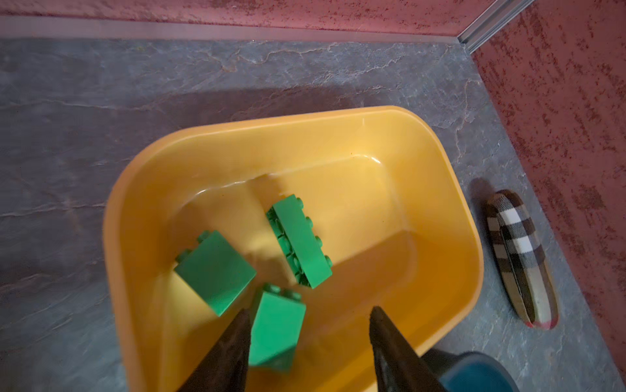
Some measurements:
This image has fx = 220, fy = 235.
Question: How far apart are the fingertips and the green brick at column 212, row 267? Report lengths in m.
Answer: It's 0.074 metres.

Question: How far forward is the plaid case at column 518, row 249, measured from the fingertips along where the gripper points? Report lengths in m.
Answer: Still 0.142 metres.

Question: Should the hand be moved left or right to match up with the plaid case?
Answer: Right, that's it.

